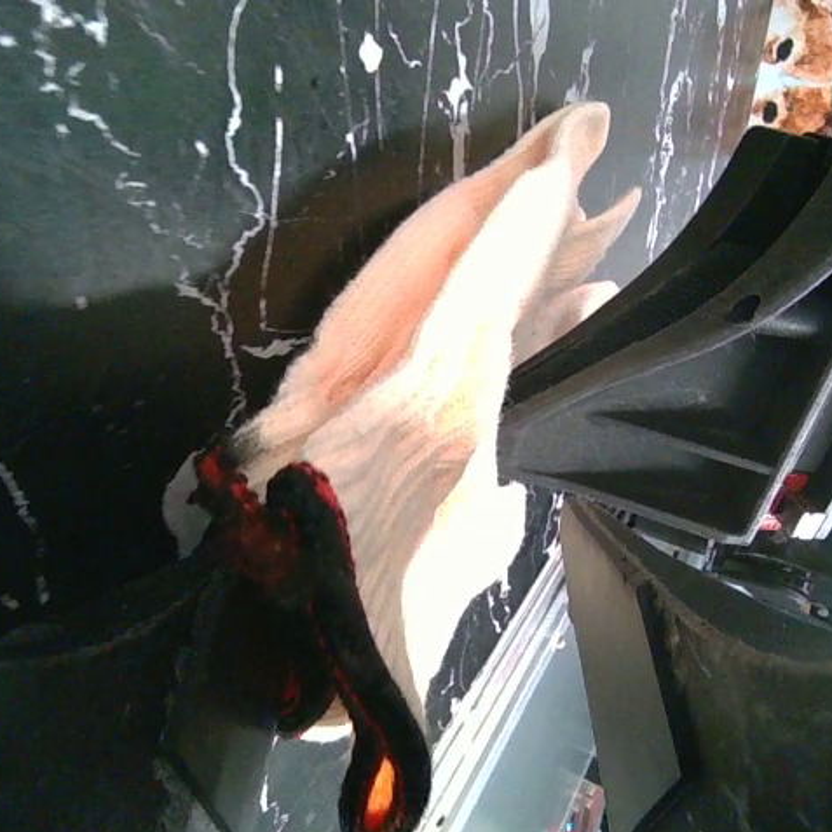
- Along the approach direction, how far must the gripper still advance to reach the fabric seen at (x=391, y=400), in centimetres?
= 0.7
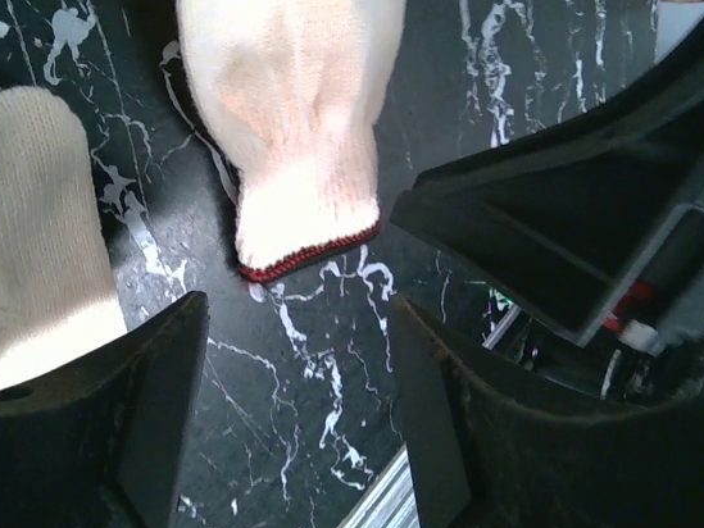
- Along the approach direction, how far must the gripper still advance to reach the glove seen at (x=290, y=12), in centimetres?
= 8.0
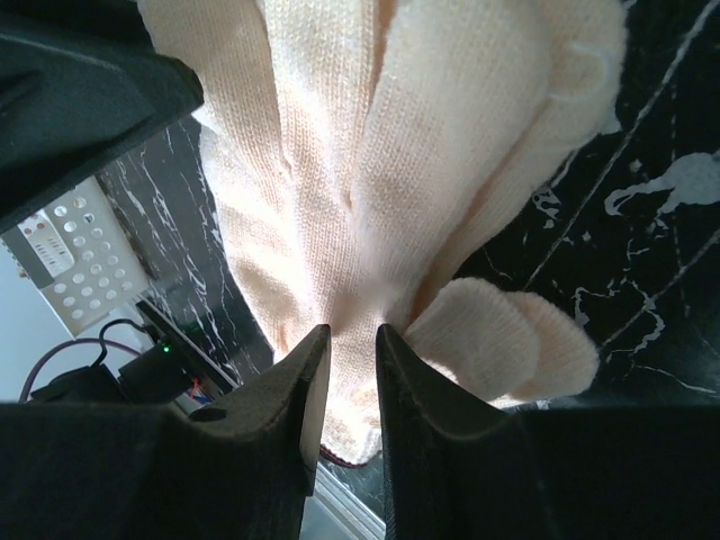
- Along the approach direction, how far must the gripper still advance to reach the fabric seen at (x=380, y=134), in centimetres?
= 0.7
